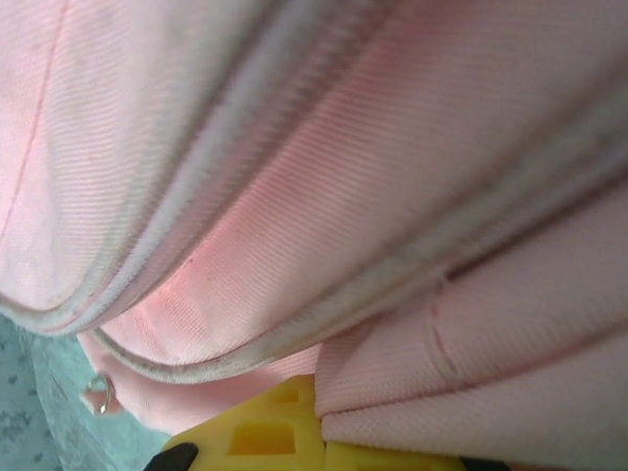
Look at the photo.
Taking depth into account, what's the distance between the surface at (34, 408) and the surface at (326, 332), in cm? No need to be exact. 68cm
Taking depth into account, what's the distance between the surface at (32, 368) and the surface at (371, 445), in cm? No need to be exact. 66cm
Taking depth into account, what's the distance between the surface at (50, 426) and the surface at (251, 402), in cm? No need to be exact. 61cm
